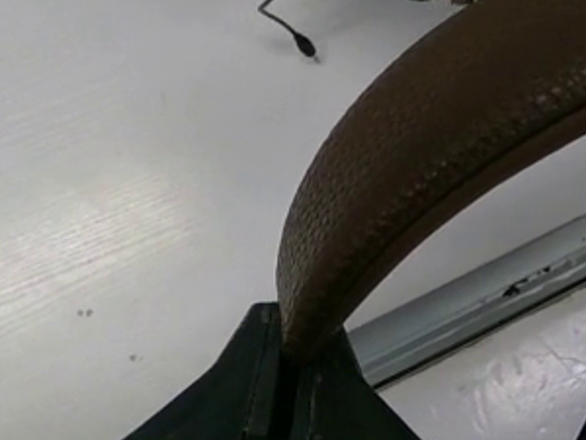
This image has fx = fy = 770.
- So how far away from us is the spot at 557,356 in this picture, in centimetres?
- 50.1 centimetres
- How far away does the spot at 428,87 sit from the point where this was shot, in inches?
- 4.1 inches
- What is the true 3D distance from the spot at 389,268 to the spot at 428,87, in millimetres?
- 25 millimetres
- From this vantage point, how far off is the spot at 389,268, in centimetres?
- 10.6 centimetres
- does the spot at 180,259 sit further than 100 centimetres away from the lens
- No
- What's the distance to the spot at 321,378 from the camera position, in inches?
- 4.1 inches
